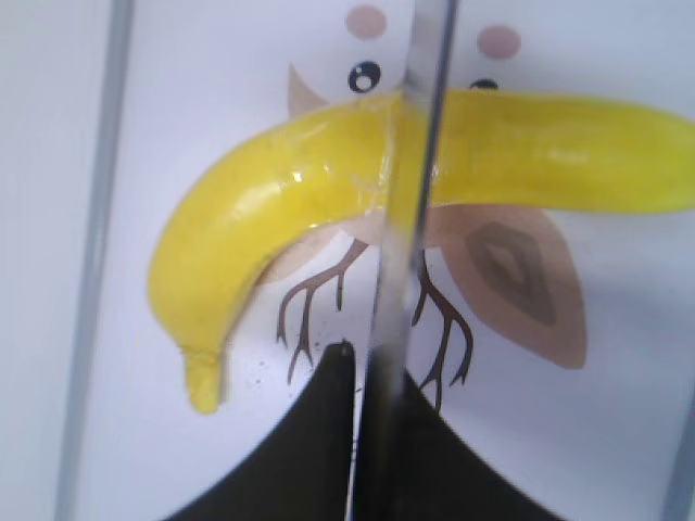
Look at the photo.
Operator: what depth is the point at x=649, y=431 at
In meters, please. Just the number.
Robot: 0.179
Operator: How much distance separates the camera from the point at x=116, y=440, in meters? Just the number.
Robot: 0.204
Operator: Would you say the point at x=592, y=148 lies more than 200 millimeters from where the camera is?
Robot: Nope.
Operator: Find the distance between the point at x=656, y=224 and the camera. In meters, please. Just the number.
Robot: 0.175
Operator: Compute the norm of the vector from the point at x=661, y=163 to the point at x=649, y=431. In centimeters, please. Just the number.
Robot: 9.3
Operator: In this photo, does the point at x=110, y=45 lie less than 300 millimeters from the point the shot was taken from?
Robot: Yep.
